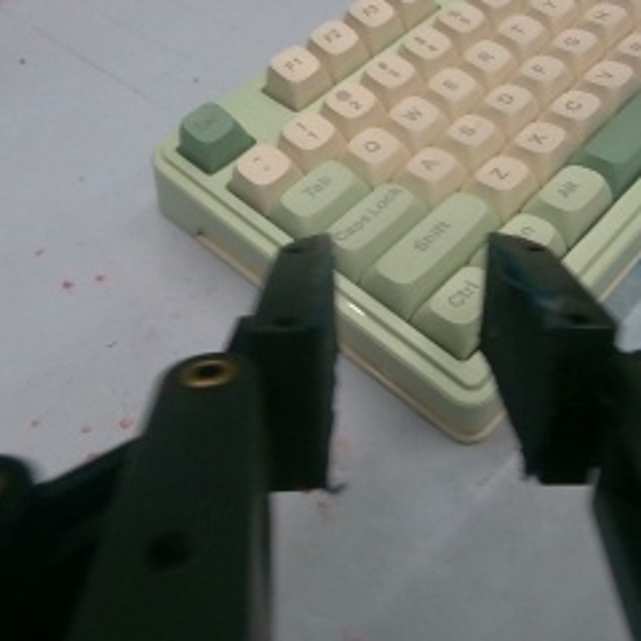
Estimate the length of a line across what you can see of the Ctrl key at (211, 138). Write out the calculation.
Real size ≈ 1.9 cm
Endpoints: (190, 160), (232, 118)
Size in the image = √((232 − 190)² + (160 − 118)²) = 59 px
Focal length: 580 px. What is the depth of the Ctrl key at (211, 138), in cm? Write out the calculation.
Depth = focal length × real size ÷ size in the image = 580 × 1.9 ÷ 59 = 18.7 cm
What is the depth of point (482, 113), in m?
0.19
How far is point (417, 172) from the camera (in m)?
0.17
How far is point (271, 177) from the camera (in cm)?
17.2
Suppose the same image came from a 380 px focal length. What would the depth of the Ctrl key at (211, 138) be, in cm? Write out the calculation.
Depth = focal length × real size ÷ size in the image = 380 × 1.9 ÷ 59 = 12.2 cm
